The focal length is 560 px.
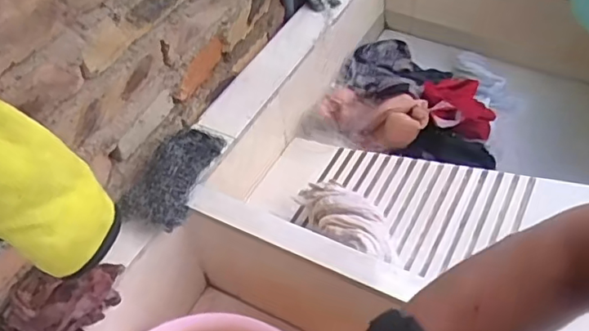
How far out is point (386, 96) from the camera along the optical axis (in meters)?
1.012

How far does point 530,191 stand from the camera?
0.726 m

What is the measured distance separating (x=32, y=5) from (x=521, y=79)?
94.4 centimetres

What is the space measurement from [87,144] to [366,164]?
434mm

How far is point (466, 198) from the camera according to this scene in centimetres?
76.4

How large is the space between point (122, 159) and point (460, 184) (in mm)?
455

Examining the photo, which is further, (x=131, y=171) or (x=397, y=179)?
(x=397, y=179)

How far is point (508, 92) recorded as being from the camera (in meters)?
1.070

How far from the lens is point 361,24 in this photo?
1.276 m

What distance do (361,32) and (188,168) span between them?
2.409 feet

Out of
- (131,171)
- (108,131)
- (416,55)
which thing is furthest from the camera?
(416,55)

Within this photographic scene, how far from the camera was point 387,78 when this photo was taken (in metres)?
1.049

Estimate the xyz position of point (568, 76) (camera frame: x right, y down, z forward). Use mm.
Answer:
(562, -183, 1147)

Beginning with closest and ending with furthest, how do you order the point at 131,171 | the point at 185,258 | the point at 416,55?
the point at 131,171 → the point at 185,258 → the point at 416,55

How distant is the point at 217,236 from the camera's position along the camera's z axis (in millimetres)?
715

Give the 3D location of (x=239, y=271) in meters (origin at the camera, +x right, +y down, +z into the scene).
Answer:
(-0.074, 0.144, 0.760)

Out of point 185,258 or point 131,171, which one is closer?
point 131,171

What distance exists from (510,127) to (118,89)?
0.748m

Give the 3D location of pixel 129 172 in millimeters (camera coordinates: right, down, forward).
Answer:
(-207, 8, 699)

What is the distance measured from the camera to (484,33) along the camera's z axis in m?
1.287

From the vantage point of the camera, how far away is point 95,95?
0.599m

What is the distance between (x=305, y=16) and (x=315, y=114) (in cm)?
18.7
